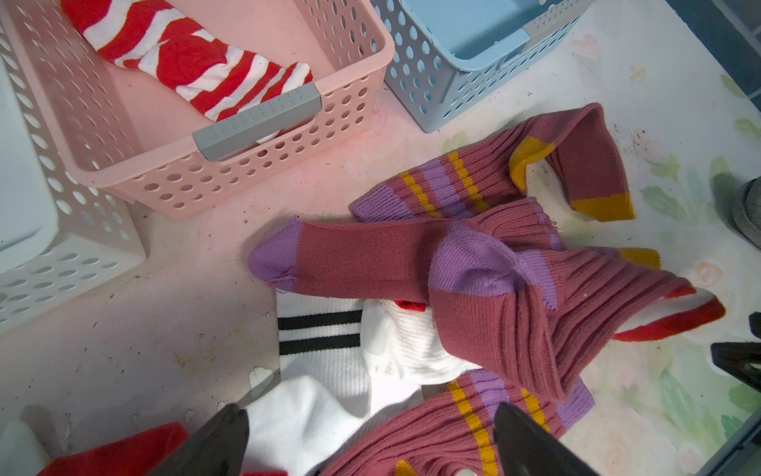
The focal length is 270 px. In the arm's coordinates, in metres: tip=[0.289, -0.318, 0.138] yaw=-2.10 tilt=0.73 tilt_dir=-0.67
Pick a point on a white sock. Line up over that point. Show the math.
White sock: pixel (405, 354)
Going straight down, the gripper lands at: (353, 362)
Offset right in the image ≈ 0.038 m
Offset up in the image ≈ 0.007 m
Image right, in the arm's axes = (cos(yaw), sin(yaw)) = (cos(-2.10), sin(-2.10)) = (-0.505, -0.863)
Image up, in the arm's axes = (-sin(yaw), cos(yaw)) = (0.863, -0.505)
Move = offset right · image right + offset up · image up = 0.038 · (-0.505, -0.863) + 0.007 · (0.863, -0.505) = (-0.013, -0.036) m
New position = tip + move = (0.289, -0.318) + (-0.013, -0.036) = (0.276, -0.354) m
Length of the move = √((-0.013)² + (-0.036)²) = 0.038 m
Lined up before moving (within 0.02 m)? 0.038 ≥ 0.02, so no
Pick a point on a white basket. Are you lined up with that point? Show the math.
White basket: pixel (69, 260)
Going straight down, the gripper lands at: (353, 362)
Offset right in the image ≈ -0.175 m
Offset up in the image ≈ 0.063 m
Image right, in the arm's axes = (cos(yaw), sin(yaw)) = (cos(-2.10), sin(-2.10)) = (-0.505, -0.863)
Image up, in the arm's axes = (-sin(yaw), cos(yaw)) = (0.863, -0.505)
Move = offset right · image right + offset up · image up = -0.175 · (-0.505, -0.863) + 0.063 · (0.863, -0.505) = (0.143, 0.119) m
New position = tip + move = (0.289, -0.318) + (0.143, 0.119) = (0.432, -0.199) m
Length of the move = √(0.143² + 0.119²) = 0.186 m
Lined up (within 0.02 m)? 0.186 ≥ 0.02, so no
